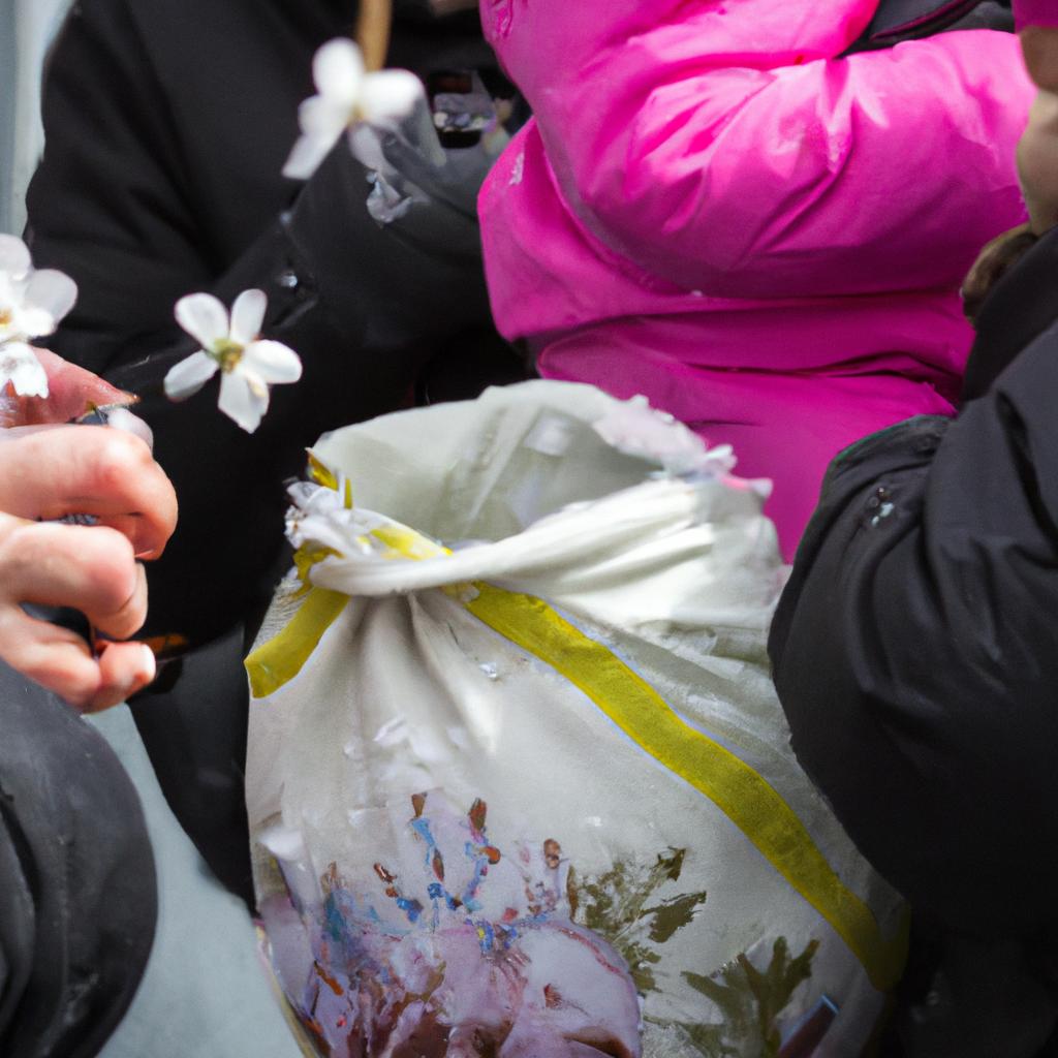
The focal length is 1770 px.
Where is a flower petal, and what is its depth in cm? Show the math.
Pixel: (339, 71)
Opposite edges: (336, 39), (344, 102)
Size in the image = sqrt((344 - 336)**2 + (102 - 39)**2) = 64 px
Actual size ~ 1.9 cm
Distance from the camera = focal length * actual size / size in the image = 1770 * 1.9 / 64 = 52.5 cm
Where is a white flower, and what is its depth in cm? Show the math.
Pixel: (231, 355)
Opposite edges: (194, 294), (265, 411)
Size in the image = sqrt((265 - 194)**2 + (411 - 294)**2) = 137 px
Actual size ~ 4.1 cm
Distance from the camera = focal length * actual size / size in the image = 1770 * 4.1 / 137 = 53.0 cm
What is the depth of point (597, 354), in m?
0.534
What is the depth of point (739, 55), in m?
0.479
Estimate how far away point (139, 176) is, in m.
0.554
